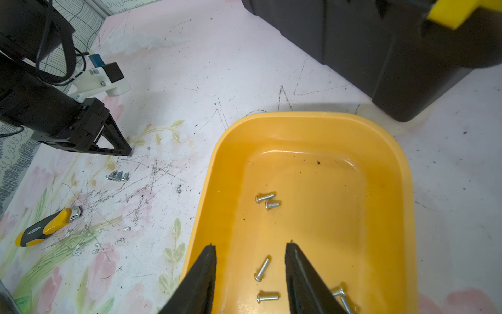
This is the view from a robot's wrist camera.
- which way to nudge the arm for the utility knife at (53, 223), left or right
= left
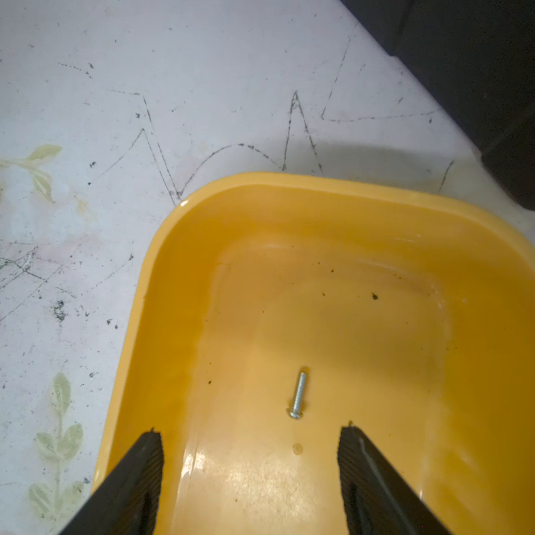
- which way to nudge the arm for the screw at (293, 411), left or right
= right
